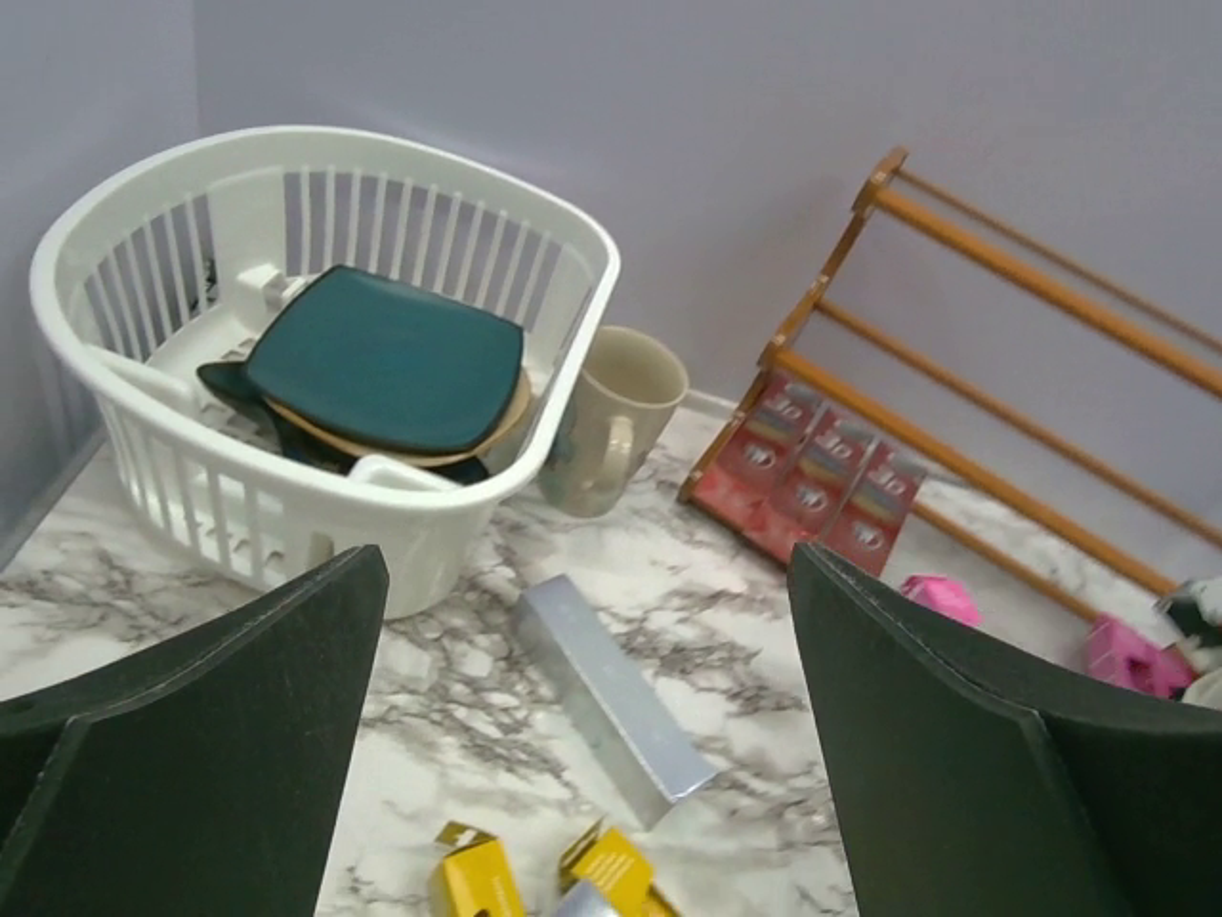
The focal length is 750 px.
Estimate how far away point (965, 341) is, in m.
0.75
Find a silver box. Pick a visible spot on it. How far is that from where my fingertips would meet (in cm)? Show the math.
Where the fingertips would meet: pixel (583, 562), depth ≈ 14.9 cm
Silver box: pixel (652, 759), depth ≈ 45.5 cm
Forward = object depth - fingertip depth = 45.5 - 14.9 = 30.6 cm
Right of the fingertips ≈ 2.8 cm
Down from the fingertips ≈ 15.9 cm
Total distance = √(forward² + right² + down²) = √(30.6² + 2.8² + 15.9²) = 34.6 cm
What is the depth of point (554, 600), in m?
0.51
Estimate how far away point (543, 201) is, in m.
0.66
